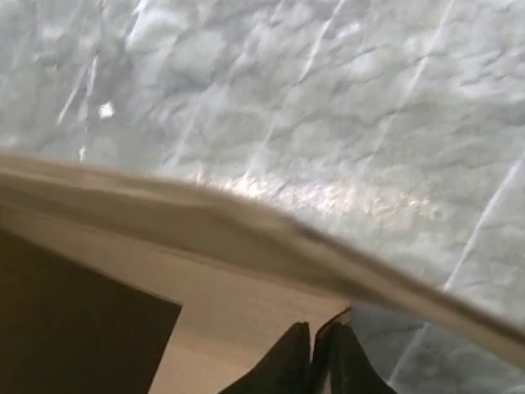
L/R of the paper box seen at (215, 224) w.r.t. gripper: Left.
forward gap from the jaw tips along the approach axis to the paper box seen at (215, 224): 5.5 centimetres.
